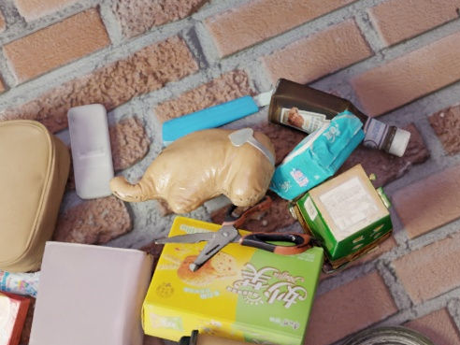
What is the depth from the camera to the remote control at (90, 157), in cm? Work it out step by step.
Edge pixels: (85, 104), (97, 198)
True span across the view ≈ 13.4 cm
Span in pixels = √((97 - 85)² + (198 - 104)²) = 95 px
Focal length ≈ 860 px
Distance from the camera = focal length · true span / span in pixels = 860 · 13.4 / 95 = 121.3 cm
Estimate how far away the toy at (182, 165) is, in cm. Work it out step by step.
Edge pixels: (109, 182), (274, 165)
True span across the view ≈ 22.6 cm
Span in pixels = √((274 - 109)² + (182 - 165)²) = 166 px
Distance from the camera = focal length · true span / span in pixels = 860 · 22.6 / 166 = 117.1 cm
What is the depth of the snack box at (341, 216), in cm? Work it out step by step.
Edge pixels: (311, 235), (382, 190)
True span across the view ≈ 11.2 cm
Span in pixels = √((382 - 311)² + (235 - 190)²) = 84 px
Distance from the camera = focal length · true span / span in pixels = 860 · 11.2 / 84 = 114.7 cm
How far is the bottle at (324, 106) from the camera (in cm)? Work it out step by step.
Edge pixels: (270, 97), (409, 142)
True span across the view ≈ 20.0 cm
Span in pixels = √((409 - 270)² + (142 - 97)²) = 146 px
Distance from the camera = focal length · true span / span in pixels = 860 · 20.0 / 146 = 117.8 cm
